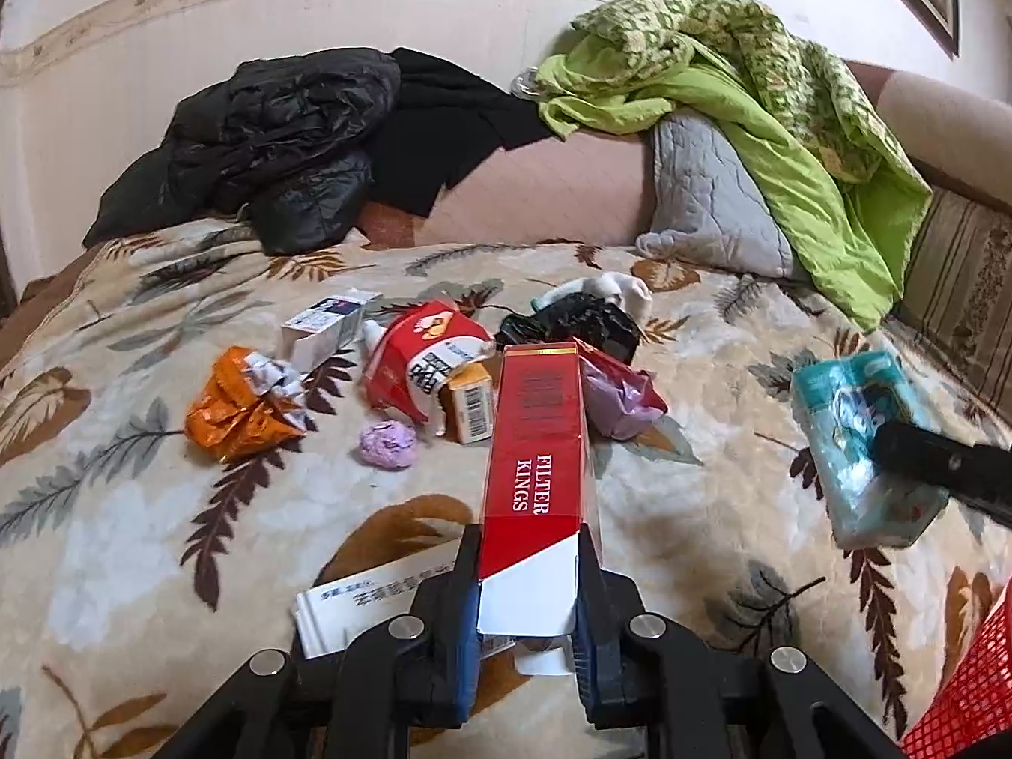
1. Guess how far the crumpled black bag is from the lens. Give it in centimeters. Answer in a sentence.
Along the camera's viewing axis, the crumpled black bag is 30.4 cm out.
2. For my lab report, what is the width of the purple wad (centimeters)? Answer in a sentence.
A gripper closing on the purple wad needs an opening of about 3.3 cm.
